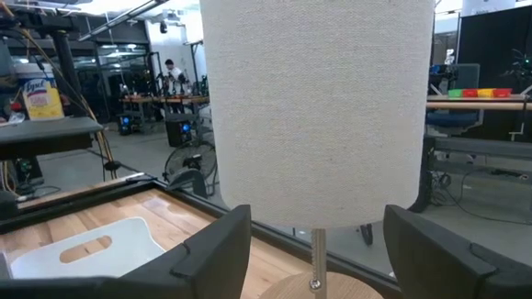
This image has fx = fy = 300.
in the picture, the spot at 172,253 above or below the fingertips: below
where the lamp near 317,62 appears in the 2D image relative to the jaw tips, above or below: above
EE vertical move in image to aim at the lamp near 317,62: up
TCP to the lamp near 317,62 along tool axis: 0.086 m
